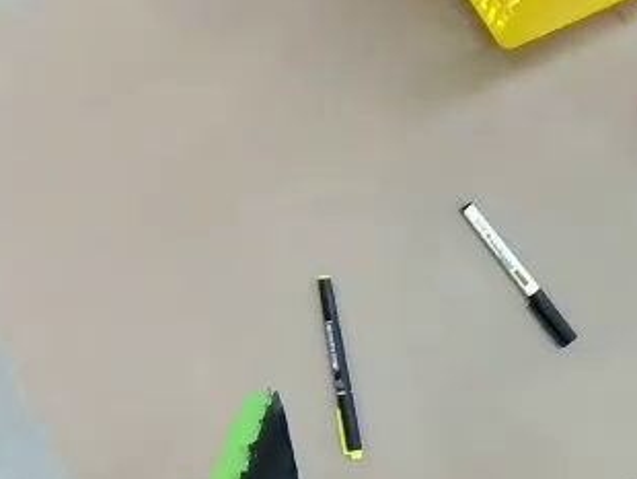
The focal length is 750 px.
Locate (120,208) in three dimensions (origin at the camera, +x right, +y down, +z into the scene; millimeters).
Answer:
(-148, -21, 543)

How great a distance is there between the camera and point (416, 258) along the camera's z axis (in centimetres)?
56.4

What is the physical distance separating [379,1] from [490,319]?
28.1cm

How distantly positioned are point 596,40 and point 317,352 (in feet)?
1.246

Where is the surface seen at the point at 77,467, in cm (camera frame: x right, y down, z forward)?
(-17.5, 16.3, 49.8)

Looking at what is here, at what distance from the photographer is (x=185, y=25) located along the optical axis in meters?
0.580

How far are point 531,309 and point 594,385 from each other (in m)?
0.083

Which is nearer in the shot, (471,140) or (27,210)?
(27,210)

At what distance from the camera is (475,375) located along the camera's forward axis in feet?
1.805

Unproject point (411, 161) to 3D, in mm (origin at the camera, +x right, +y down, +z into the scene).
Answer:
(73, -61, 581)

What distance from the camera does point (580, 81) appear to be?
2.033 feet

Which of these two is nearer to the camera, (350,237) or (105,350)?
(105,350)

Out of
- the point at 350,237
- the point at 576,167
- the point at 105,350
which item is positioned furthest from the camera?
the point at 576,167

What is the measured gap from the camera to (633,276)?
1.923 feet

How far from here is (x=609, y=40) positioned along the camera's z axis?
0.635m

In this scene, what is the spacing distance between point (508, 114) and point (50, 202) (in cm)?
37.5

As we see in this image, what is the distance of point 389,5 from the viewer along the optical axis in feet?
1.998

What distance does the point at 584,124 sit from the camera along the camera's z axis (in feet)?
2.005

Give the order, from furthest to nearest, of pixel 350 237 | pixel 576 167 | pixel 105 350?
1. pixel 576 167
2. pixel 350 237
3. pixel 105 350

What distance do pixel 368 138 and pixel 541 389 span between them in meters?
0.239

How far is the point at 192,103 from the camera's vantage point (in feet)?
1.862

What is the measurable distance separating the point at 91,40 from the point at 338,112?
0.683 feet
